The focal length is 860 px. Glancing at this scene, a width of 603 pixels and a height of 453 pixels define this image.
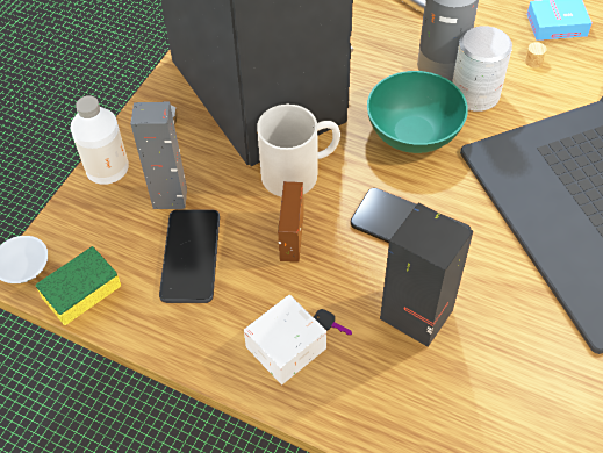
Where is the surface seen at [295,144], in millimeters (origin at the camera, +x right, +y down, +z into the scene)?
(-9, -118, 1240)

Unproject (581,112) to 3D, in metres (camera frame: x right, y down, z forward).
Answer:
(0.414, -0.170, 1.284)

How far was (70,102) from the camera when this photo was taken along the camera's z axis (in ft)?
8.521

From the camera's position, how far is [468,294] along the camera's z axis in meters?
1.122

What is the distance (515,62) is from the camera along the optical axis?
1.362 meters

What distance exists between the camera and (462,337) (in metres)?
1.087

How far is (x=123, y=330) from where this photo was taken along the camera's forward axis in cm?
109.9

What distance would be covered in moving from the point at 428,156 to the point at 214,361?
0.440 m

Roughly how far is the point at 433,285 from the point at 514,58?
55.3cm

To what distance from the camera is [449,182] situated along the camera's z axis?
4.026 feet

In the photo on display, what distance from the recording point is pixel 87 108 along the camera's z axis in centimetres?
113.8

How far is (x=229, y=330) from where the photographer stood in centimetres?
109.7

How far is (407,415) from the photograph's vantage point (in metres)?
1.029

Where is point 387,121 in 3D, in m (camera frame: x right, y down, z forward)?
(0.128, -0.157, 1.285)

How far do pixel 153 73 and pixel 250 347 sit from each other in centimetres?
52.2
